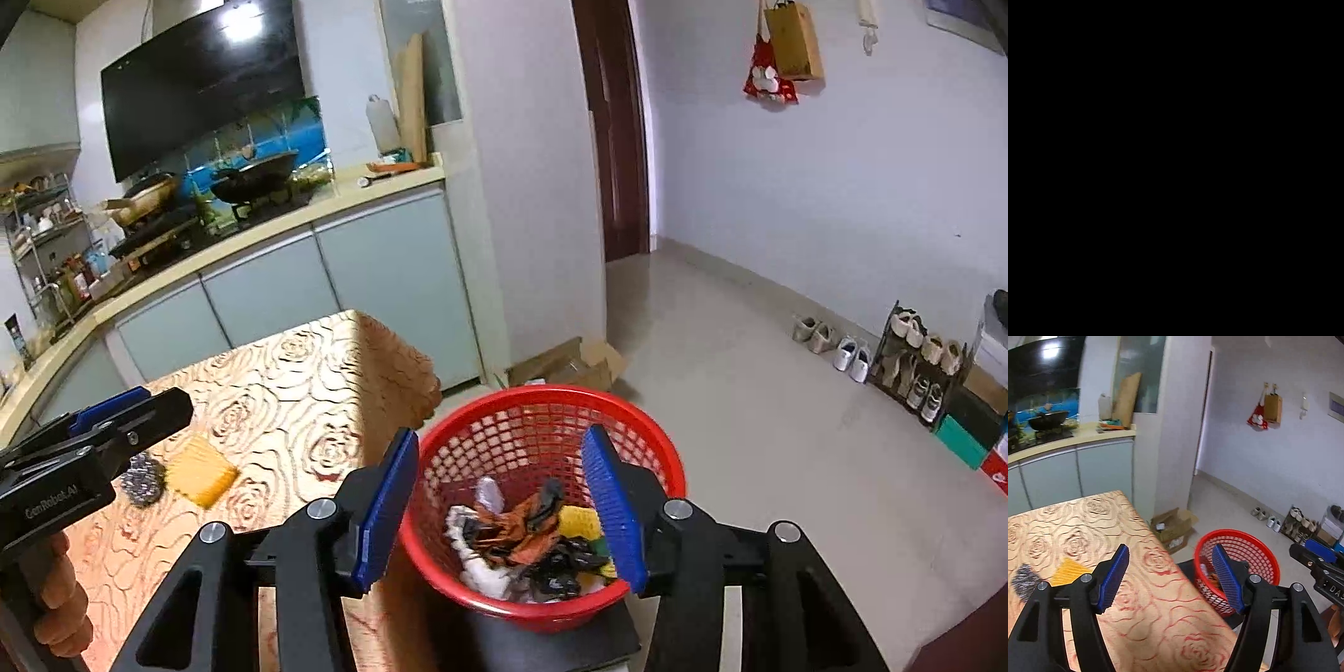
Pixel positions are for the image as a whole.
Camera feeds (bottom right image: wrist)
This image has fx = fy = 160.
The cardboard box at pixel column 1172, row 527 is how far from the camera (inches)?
41.1

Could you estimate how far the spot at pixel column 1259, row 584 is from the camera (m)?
0.067

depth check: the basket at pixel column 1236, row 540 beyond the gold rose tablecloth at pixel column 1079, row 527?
Yes.

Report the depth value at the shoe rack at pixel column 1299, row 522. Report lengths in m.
1.310

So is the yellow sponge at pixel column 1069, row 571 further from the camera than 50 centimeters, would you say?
No.

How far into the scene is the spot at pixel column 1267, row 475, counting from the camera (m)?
1.683

